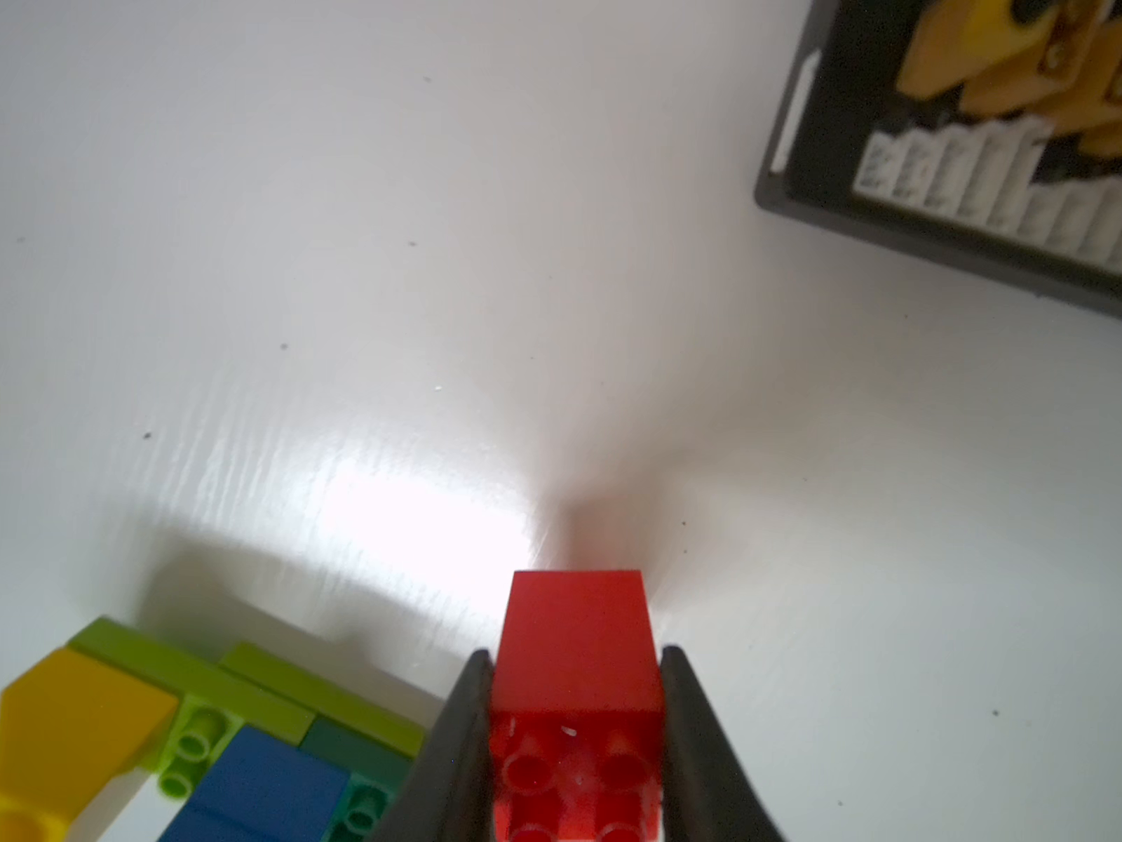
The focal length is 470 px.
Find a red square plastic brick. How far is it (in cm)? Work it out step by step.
Position in the image: (576, 691)
Endpoints: (491, 706), (663, 706)
Apparent size = 663 − 491 = 172 px
Physical size ≈ 2.9 cm
Distance = focal length × physical size ÷ apparent size = 470 × 2.9 ÷ 172 = 7.9 cm
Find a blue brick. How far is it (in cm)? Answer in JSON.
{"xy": [268, 787], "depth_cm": 11.6}
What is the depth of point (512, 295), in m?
0.113
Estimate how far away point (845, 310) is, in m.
0.115
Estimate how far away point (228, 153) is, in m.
0.103
